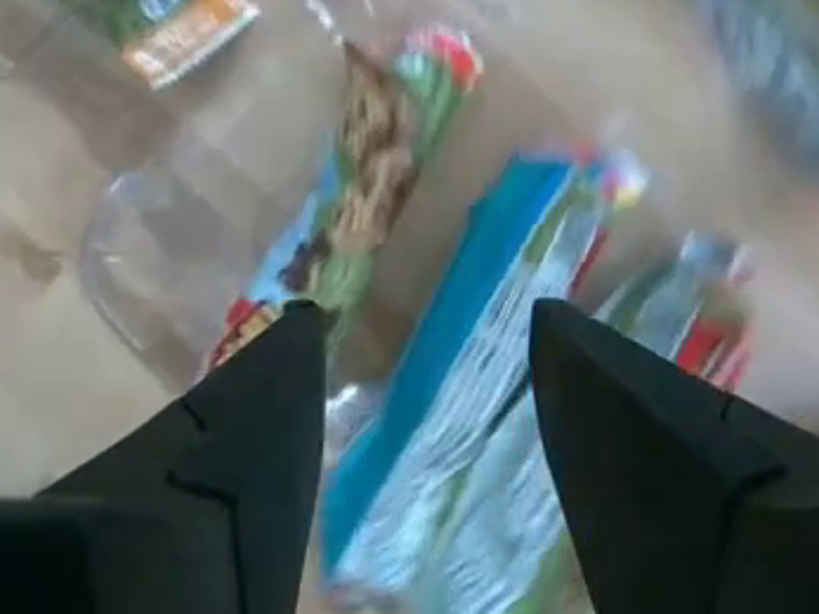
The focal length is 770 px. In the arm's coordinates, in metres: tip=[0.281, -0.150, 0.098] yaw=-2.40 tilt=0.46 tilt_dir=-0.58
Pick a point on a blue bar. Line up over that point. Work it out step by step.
Blue bar: at (451, 345)
Where the gripper would land: (455, 313)
Gap right in the image ≈ -0.002 m
Gap up in the image ≈ -0.008 m
Image right, in the arm's axes = (cos(yaw), sin(yaw)) = (cos(-2.40), sin(-2.40)) = (-0.737, -0.675)
Image up, in the arm's axes = (-sin(yaw), cos(yaw)) = (0.675, -0.737)
Move = gap right × image right + gap up × image up = -0.002 × (-0.737, -0.675) + (-0.008) × (0.675, -0.737) = (-0.004, 0.007) m
Goal = tip + move = (0.281, -0.150) + (-0.004, 0.007) = (0.277, -0.143) m
Distance to move = √((-0.004)² + 0.007²) = 0.008 m
Already lined up (within 0.02 m)? 0.008 < 0.02, so yes
